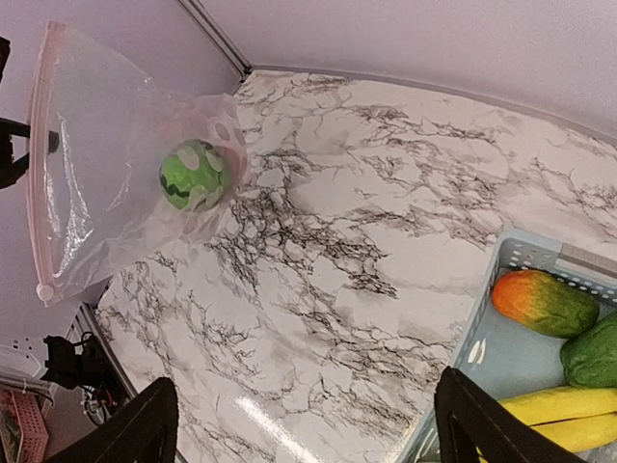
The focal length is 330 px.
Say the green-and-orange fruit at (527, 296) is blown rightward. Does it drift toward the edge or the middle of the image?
the edge

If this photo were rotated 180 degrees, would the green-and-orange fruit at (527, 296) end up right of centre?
no

